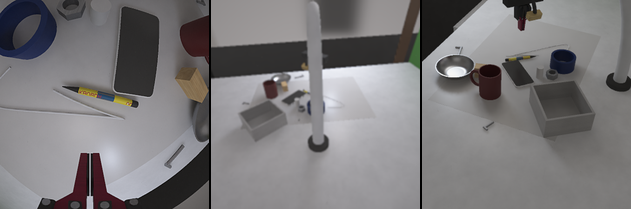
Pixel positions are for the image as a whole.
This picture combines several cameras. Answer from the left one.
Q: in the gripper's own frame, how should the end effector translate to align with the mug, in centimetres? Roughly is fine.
right 18, then up 15
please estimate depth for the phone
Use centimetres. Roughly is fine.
16
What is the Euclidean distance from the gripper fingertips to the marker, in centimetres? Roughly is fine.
10
